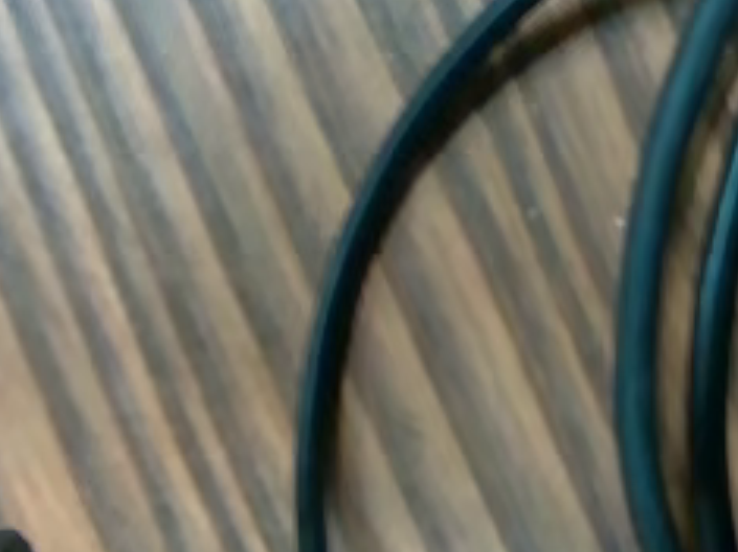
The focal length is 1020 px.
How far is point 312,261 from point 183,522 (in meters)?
0.03

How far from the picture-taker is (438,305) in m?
0.11

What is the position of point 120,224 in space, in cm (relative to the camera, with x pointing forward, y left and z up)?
(11.5, 2.7, 0.6)

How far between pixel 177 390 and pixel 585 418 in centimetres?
4.5

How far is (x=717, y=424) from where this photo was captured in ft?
0.31

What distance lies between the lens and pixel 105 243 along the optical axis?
116mm

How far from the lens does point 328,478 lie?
113 mm

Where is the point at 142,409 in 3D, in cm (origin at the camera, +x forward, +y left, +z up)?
(11.8, 2.5, -1.5)

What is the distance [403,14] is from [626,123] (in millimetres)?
25

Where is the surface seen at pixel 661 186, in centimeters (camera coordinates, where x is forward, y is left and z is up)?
(9.3, -2.7, 0.8)

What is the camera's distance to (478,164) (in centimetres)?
10.2

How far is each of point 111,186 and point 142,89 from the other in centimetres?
1.1

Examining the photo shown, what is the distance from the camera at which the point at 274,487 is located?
0.12 m

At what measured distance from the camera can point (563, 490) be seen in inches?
4.13

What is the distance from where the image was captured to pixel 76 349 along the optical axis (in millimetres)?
120

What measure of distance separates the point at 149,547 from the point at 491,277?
0.169 feet

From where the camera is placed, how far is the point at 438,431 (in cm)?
10.8

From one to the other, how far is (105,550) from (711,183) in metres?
0.08
